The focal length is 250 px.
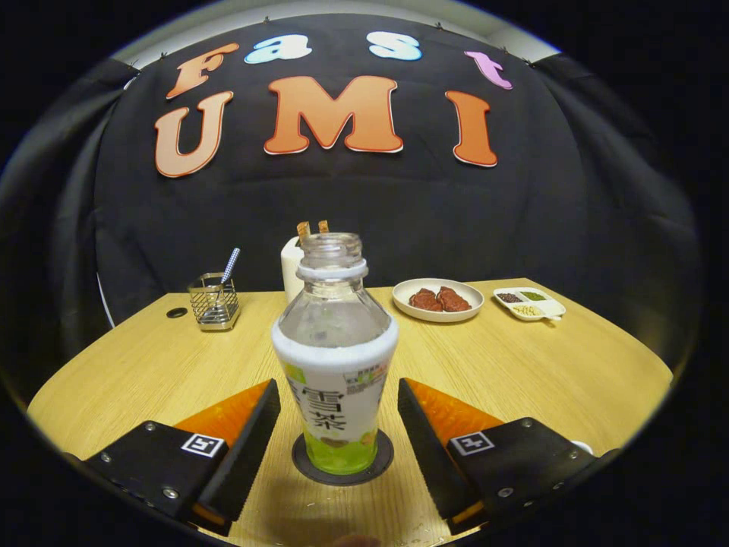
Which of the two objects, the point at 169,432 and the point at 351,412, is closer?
the point at 169,432

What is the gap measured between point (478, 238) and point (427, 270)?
0.178 m

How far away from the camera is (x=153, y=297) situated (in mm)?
574

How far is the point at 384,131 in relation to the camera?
50.7 cm

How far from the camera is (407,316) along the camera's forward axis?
1.317 ft

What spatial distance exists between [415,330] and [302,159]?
47.5cm

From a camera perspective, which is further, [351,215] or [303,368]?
[351,215]

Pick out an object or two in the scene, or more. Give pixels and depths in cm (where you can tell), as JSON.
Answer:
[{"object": "small divided dish", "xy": [529, 304], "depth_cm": 40.5}, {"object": "white holder", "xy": [291, 267]}, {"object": "wooden table", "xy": [531, 372], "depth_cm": 23.0}, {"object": "dark round coaster", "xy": [344, 479]}, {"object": "clear uncapped bottle", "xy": [335, 357]}, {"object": "wire basket", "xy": [213, 301]}]

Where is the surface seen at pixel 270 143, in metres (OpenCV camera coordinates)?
(-0.211, -0.357, 0.481)

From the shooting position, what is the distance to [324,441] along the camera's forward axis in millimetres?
105

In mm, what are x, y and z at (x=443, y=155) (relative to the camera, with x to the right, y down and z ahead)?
(208, -344, 546)

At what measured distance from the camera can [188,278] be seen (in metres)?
0.575

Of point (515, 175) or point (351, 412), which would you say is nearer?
point (351, 412)

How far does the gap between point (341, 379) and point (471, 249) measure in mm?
632

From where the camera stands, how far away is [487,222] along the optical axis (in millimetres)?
615

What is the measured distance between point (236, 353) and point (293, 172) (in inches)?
17.78

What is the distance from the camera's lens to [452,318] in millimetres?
364

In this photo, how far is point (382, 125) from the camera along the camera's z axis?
502 mm
